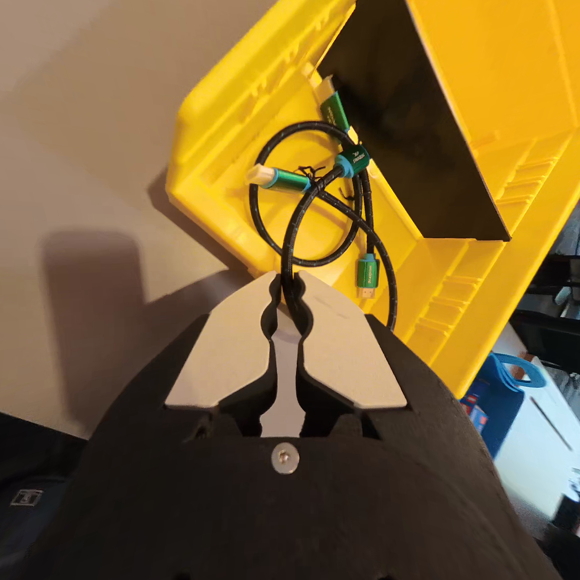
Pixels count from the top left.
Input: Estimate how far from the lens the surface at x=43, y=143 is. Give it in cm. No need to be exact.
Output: 14
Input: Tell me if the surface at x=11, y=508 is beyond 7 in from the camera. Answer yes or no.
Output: yes
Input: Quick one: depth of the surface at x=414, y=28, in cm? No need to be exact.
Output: 13
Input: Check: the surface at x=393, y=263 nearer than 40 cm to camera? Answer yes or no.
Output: yes
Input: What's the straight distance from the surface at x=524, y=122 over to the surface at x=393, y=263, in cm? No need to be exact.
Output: 18
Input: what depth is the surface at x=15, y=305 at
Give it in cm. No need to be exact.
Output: 14
